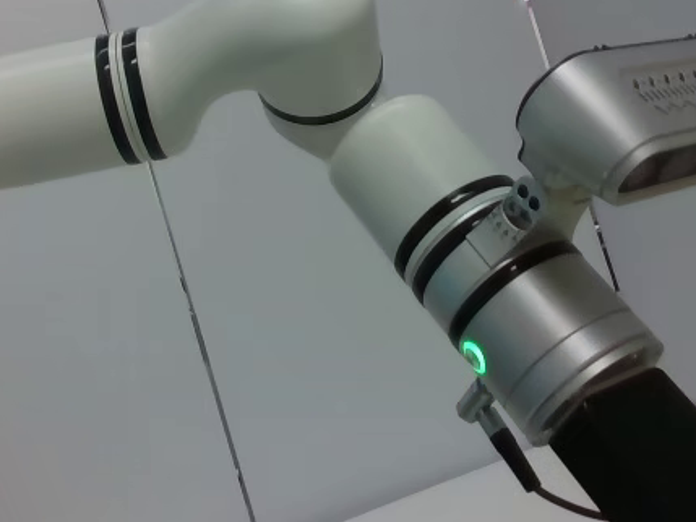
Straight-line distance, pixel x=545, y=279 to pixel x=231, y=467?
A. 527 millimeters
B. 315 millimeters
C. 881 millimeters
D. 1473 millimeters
A

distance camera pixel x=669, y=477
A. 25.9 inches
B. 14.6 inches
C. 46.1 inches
B

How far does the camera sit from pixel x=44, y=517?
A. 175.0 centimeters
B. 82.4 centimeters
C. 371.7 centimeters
B

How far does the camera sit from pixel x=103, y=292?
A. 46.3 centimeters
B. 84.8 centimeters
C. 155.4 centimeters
B

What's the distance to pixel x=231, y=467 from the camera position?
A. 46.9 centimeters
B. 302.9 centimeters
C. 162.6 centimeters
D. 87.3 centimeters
D

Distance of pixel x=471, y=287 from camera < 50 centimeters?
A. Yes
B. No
A

